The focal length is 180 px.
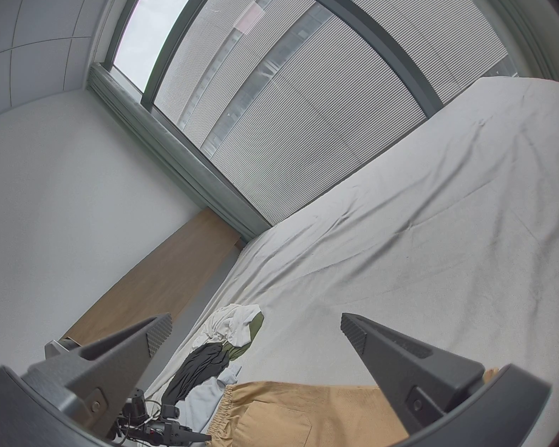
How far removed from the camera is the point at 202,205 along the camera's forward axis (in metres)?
1.472

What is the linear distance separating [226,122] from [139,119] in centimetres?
76.3

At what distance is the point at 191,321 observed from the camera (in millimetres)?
934

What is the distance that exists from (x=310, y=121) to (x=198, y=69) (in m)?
0.904

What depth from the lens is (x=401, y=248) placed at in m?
0.373

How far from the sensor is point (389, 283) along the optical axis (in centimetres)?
33.4

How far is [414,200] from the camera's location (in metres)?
0.445

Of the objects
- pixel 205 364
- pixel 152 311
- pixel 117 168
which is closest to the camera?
pixel 205 364

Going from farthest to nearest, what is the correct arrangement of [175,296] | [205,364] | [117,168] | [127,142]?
[127,142] > [117,168] > [175,296] > [205,364]

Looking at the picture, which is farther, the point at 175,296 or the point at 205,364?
the point at 175,296

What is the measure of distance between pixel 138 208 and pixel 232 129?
0.896m

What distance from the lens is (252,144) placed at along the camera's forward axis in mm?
1231

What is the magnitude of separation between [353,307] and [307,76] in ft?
3.844

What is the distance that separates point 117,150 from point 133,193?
0.476 m

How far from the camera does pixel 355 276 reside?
41.7 centimetres

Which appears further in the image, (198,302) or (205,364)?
(198,302)

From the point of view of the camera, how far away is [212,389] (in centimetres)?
37.0

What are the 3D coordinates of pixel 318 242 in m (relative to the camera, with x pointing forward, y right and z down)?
(0.681, 0.147, 0.069)

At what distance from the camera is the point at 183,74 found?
3.404 feet

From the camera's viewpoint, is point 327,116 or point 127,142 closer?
point 327,116

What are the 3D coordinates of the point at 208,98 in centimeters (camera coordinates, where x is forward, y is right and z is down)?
(111.9, -49.6, -91.7)

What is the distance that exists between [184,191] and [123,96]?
1.040m

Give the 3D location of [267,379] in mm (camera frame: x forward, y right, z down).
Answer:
(335, -17, 351)
